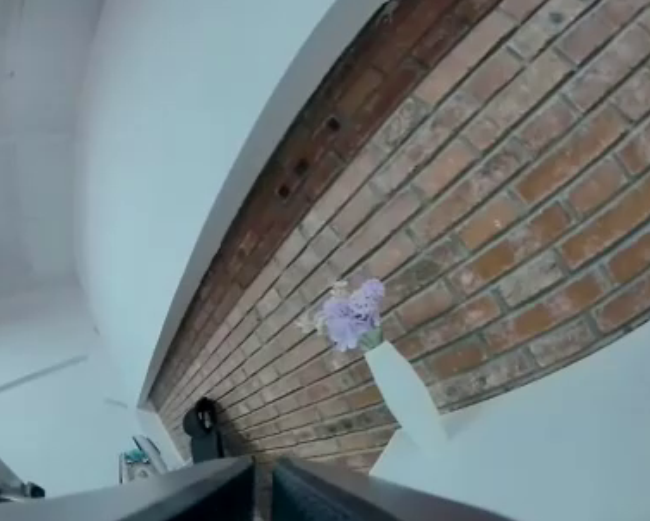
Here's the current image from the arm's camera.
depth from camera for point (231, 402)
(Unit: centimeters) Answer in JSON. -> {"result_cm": 95.6}
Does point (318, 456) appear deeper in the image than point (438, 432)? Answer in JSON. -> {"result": true}
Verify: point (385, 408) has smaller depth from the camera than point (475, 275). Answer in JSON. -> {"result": false}
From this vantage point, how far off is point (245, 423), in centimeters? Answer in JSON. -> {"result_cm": 91.7}
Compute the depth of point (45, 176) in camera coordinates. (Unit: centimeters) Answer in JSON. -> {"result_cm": 135.7}
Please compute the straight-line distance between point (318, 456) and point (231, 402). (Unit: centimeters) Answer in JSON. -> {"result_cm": 46.8}
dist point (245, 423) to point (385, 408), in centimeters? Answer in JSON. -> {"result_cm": 68.1}
